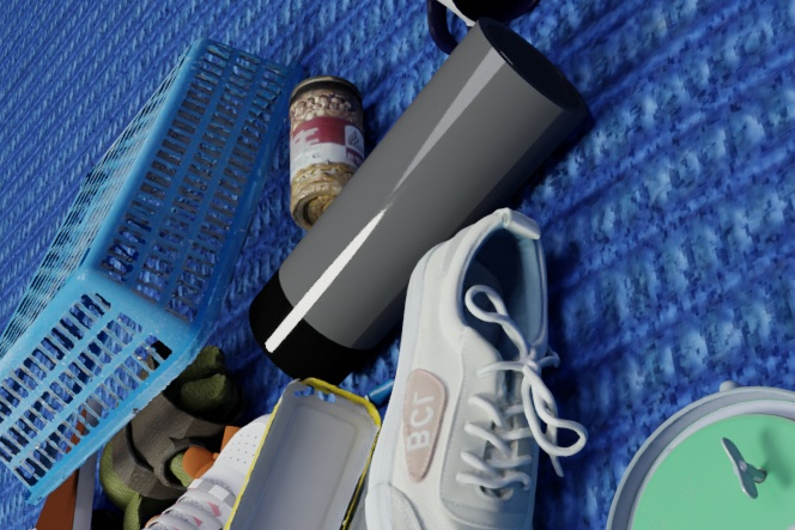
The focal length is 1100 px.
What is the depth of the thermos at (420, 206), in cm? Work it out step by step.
Opposite edges: (544, 54), (287, 375)
Real span across the view ≈ 25.6 cm
Span in pixels = √((544 - 287)² + (375 - 54)²) = 411 px
Depth = focal length × real span / span in pixels = 1100 × 25.6 / 411 = 68.5 cm
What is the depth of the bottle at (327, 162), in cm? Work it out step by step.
Opposite edges: (311, 77), (311, 227)
Real span across the view ≈ 11.0 cm
Span in pixels = 227 - 77 = 150 px
Depth = focal length × real span / span in pixels = 1100 × 11.0 / 150 = 80.7 cm
